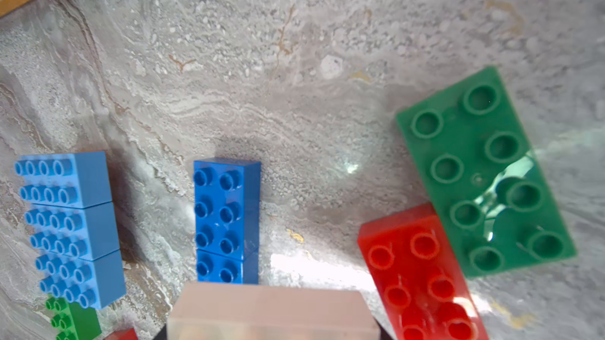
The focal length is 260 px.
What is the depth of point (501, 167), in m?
0.085
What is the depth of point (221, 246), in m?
0.137
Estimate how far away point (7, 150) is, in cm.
26.1
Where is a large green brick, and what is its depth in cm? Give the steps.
Location: (492, 198)
Edge pixels: (444, 90), (522, 266)
Span in pixels = √((522 − 444)² + (266 − 90)²) = 193 px
Real span ≈ 6.2 cm
Distance from the camera = focal length × real span / span in pixels = 260 × 6.2 / 193 = 8.4 cm
